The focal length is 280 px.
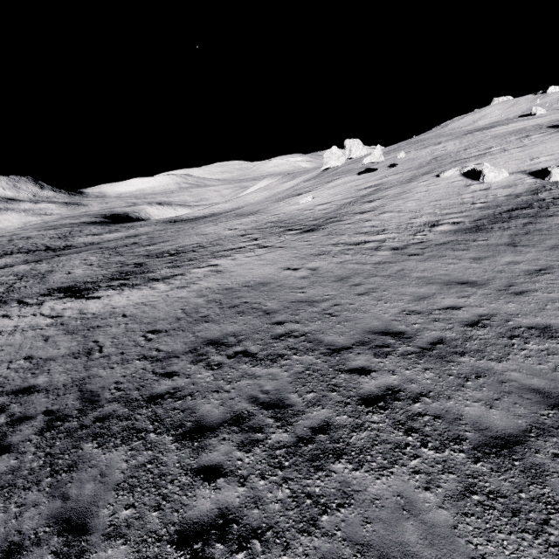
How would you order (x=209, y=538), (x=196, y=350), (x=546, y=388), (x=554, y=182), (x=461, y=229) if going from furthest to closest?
(x=554, y=182), (x=461, y=229), (x=196, y=350), (x=546, y=388), (x=209, y=538)

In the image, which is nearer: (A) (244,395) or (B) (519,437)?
(B) (519,437)

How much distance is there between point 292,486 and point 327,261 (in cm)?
1281

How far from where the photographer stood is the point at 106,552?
439 cm

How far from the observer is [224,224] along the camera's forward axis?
41.6 metres

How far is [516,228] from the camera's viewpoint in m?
13.7

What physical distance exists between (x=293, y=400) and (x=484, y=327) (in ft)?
18.6

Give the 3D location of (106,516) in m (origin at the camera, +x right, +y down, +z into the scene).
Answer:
(-3.04, 4.18, 4.92)

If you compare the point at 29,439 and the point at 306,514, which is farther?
the point at 29,439

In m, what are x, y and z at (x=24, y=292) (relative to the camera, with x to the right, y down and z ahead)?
(-22.06, 1.10, 24.22)

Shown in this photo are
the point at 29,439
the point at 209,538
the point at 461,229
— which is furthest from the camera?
the point at 461,229

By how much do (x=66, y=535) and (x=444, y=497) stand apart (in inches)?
244

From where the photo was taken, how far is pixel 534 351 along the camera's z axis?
21.3 feet

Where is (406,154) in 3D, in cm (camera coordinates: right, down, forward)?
(2165, -2136, 4762)

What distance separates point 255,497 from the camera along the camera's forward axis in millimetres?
4766

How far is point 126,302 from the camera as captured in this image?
667 inches

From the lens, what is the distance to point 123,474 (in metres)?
5.67

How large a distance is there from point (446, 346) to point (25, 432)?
11.4m

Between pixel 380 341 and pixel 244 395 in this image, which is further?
pixel 380 341

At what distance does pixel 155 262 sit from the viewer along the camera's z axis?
26797mm

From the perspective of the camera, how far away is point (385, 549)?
3768 mm

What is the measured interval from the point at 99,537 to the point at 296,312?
8100 millimetres

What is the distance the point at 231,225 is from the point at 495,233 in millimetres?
30891
